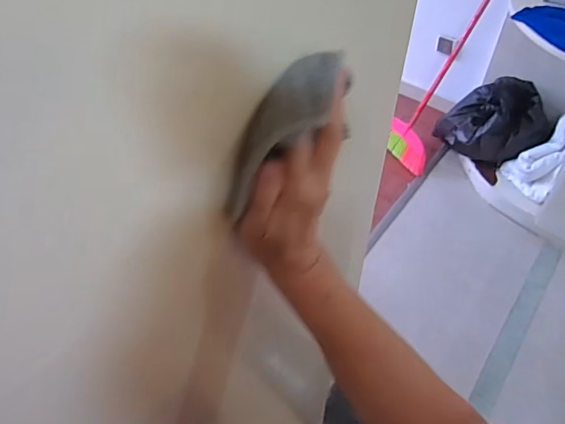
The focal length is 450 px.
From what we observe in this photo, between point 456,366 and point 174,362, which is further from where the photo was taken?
point 456,366

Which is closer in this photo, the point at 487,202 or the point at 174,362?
the point at 174,362

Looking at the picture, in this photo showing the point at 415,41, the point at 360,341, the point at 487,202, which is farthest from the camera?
the point at 415,41

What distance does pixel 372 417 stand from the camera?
394mm

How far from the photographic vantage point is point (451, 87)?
211.8cm

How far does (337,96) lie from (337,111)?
0.039 ft

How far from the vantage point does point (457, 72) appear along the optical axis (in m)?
2.07

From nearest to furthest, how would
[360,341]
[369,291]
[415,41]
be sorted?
[360,341] → [369,291] → [415,41]

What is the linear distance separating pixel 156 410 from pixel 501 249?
1629 mm

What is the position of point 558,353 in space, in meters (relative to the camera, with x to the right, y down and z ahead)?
(0.889, 0.446, 1.565)

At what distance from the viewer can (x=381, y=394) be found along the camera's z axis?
0.39 meters

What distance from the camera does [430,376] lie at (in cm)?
38.4

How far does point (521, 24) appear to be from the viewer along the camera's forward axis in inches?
57.13

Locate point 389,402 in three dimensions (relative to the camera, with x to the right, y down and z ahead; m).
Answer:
(0.085, 0.149, 0.387)

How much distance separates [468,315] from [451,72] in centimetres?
115.5

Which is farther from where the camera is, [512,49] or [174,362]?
[512,49]

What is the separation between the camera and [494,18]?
178.3 cm

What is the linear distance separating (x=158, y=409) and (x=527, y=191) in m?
1.71

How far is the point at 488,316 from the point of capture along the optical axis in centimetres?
154.9

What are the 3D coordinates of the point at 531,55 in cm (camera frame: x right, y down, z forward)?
(96.7, -61.4, 172.6)

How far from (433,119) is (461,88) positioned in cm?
19.0

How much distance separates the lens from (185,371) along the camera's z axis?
43.9 cm

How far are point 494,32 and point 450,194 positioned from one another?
2.270ft
